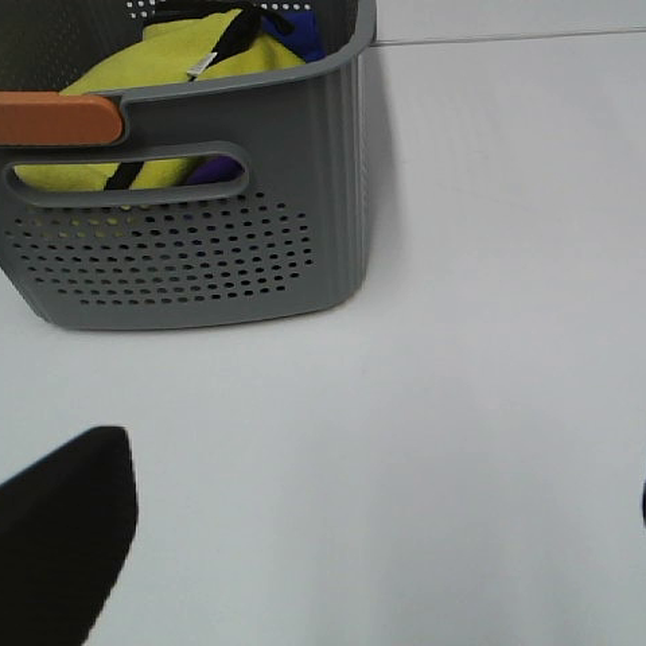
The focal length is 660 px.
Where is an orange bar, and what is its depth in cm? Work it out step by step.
Pixel: (41, 117)
Endpoints: (41, 145), (42, 91)
Size in pixels = √((42 − 41)² + (145 − 91)²) = 54 px
Real size ≈ 2.3 cm
Distance = focal length × real size ÷ size in pixels = 660 × 2.3 ÷ 54 = 28.1 cm
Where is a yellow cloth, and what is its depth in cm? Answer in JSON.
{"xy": [190, 61], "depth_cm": 45.5}
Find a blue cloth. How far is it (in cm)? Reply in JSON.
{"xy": [304, 31], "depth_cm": 56.3}
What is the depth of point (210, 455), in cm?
37.7
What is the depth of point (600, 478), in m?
0.362
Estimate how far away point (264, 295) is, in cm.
40.9
